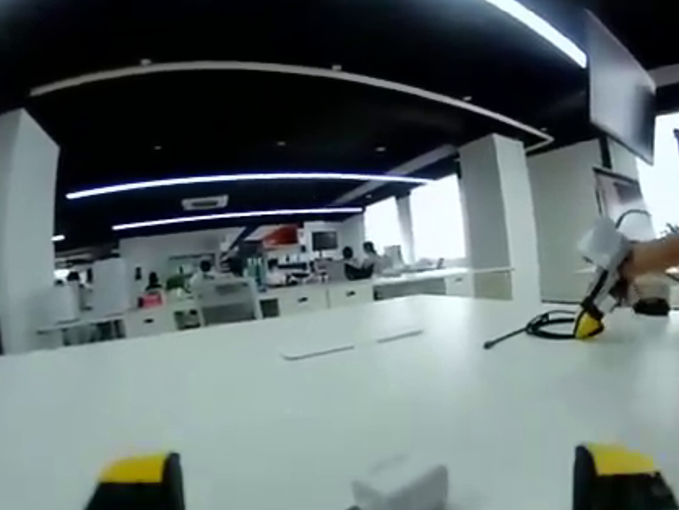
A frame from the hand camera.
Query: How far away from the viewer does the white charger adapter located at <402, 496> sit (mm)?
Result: 140 mm, roughly.
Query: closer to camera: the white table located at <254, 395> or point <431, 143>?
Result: The white table located at <254, 395>.
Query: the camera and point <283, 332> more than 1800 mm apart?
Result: no
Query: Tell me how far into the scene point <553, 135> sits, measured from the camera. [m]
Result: It's about 4.356 m away.
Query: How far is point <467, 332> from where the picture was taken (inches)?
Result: Roughly 25.1 in.
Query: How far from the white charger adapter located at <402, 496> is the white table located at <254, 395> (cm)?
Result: The distance is about 31.6 cm.
